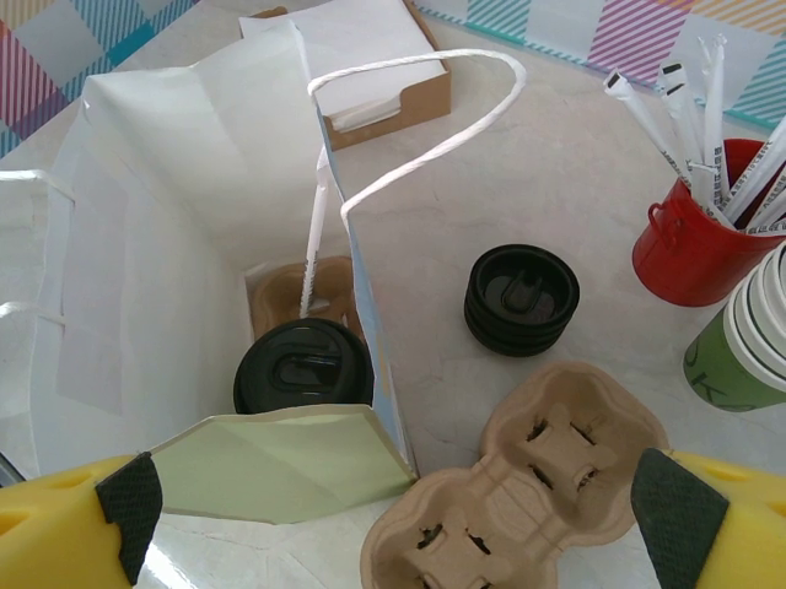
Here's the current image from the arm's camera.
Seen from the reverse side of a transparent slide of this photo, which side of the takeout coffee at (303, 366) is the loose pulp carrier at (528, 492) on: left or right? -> left
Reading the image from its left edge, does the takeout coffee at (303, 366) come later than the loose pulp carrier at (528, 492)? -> no
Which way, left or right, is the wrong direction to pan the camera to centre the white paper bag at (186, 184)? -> right
